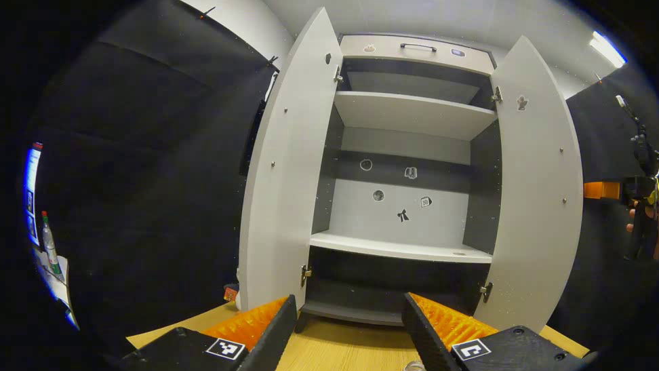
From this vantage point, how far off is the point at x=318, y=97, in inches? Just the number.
16.8
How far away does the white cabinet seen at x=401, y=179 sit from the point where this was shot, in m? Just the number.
0.705
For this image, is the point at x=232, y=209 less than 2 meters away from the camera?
Yes.
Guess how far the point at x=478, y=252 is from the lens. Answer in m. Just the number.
0.441
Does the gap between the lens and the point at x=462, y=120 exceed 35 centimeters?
Yes.
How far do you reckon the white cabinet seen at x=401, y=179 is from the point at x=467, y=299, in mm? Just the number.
493
